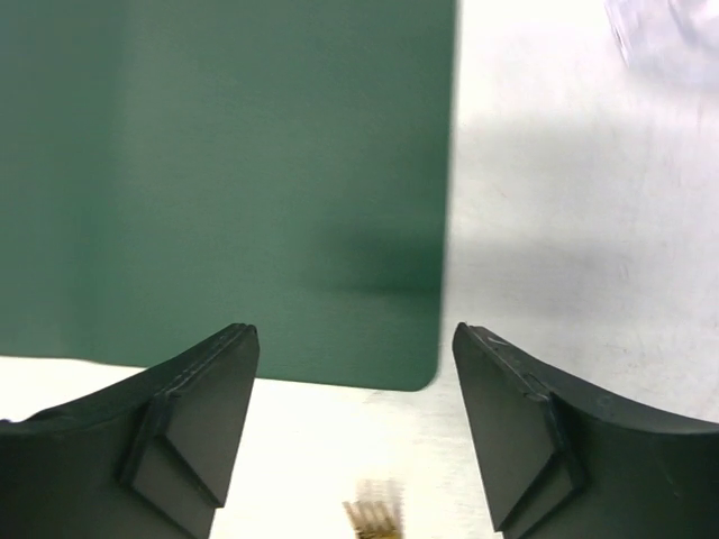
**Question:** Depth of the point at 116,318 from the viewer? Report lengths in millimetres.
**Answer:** 238 millimetres or so.

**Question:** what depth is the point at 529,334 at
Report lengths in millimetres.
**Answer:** Estimated at 202 millimetres.

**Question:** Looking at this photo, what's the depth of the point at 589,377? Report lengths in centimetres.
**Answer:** Estimated at 20.1 centimetres.

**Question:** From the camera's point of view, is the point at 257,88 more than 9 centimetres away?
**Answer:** Yep.

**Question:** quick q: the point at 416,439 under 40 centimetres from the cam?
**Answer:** Yep.

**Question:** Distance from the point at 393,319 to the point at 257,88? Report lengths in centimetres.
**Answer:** They're about 12.4 centimetres apart.

